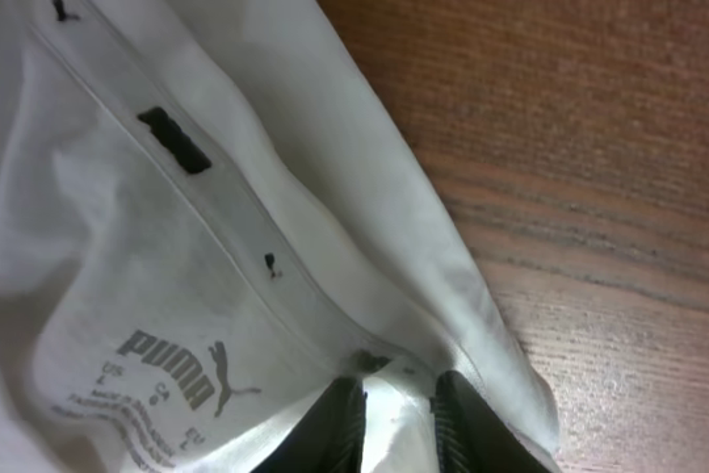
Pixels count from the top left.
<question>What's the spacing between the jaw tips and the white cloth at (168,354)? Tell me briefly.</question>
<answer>The white cloth lies roughly 6.7 centimetres from the fingertips.</answer>
